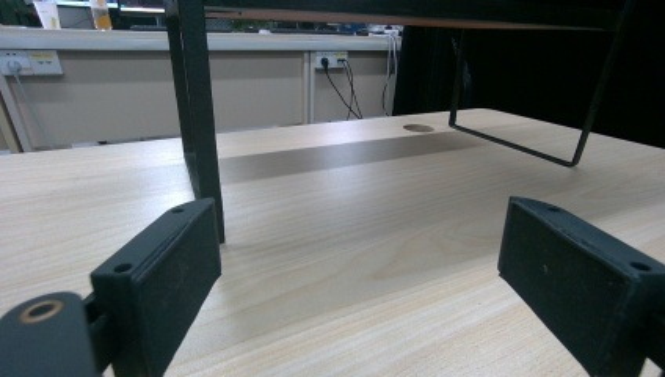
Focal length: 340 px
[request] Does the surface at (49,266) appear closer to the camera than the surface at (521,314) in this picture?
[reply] No
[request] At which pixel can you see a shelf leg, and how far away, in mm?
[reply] (195,118), 158 mm
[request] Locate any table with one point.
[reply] (353,206)
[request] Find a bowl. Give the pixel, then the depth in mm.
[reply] Not in this picture
